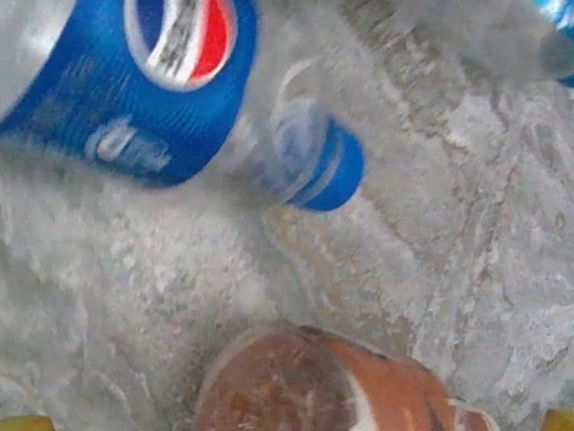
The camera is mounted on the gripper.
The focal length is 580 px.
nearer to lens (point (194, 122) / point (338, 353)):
point (194, 122)
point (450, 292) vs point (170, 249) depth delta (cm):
10.9
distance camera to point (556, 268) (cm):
37.2
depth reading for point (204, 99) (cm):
11.7
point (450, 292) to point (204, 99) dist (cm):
20.5
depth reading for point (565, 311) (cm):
38.4
